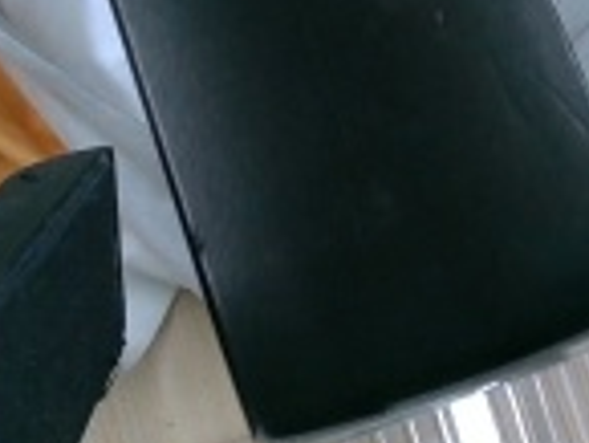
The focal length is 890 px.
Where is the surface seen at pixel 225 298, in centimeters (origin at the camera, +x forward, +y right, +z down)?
(7.2, -0.5, 0.6)

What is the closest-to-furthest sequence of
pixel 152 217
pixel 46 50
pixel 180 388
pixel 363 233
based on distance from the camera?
pixel 363 233
pixel 152 217
pixel 46 50
pixel 180 388

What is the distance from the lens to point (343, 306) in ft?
0.24

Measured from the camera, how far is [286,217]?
73 millimetres

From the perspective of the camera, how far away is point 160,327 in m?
0.25

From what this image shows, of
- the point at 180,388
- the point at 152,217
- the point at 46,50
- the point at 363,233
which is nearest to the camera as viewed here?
the point at 363,233

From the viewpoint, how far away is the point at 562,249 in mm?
74

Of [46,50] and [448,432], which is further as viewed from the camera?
[448,432]

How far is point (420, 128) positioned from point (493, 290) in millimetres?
15

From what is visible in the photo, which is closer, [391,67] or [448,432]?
[391,67]

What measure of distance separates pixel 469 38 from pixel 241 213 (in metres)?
0.03

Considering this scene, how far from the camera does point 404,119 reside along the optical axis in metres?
0.07

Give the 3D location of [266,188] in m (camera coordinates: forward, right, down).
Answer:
(0.073, -0.002, -0.003)

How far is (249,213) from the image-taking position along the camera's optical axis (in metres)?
0.07

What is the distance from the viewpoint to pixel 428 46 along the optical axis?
7.6cm

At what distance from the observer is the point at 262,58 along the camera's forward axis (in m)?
0.07

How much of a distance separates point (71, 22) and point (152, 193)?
6.6 centimetres

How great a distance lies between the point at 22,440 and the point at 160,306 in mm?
159

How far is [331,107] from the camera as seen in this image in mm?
75

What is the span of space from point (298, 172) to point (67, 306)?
0.134 ft

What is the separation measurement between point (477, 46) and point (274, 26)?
18 mm

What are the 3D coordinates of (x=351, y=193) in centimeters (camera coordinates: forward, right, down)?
(7.3, 0.5, -0.2)

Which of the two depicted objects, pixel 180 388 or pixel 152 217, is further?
pixel 180 388
